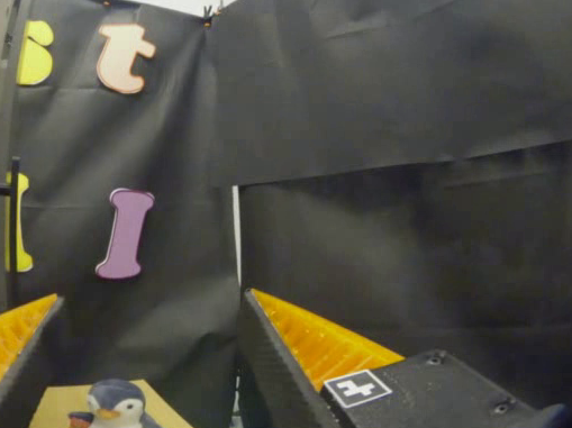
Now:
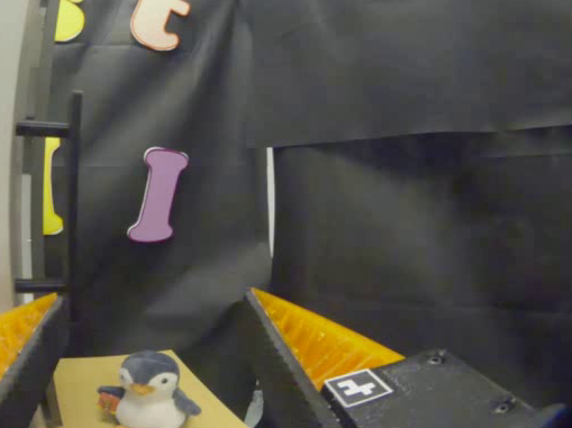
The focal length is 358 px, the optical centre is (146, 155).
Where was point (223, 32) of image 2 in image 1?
[188, 73]
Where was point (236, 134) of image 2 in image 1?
[201, 174]
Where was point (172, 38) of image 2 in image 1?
[137, 81]
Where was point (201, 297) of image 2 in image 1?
[171, 329]
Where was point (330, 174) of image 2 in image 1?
[293, 210]
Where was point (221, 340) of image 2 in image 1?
[193, 371]
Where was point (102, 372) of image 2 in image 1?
[73, 398]
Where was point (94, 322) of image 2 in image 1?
[67, 354]
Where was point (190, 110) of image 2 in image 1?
[156, 151]
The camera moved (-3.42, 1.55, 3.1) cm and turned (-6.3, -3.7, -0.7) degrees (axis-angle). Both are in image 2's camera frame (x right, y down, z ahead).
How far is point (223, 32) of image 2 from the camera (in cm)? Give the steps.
Match in image 1: (188, 73)
Lens distortion: too large to triangulate
Depth ≈ 113.8 cm
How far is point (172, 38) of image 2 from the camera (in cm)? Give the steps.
Match in image 1: (137, 81)
Lens distortion: too large to triangulate
Depth ≈ 109.7 cm
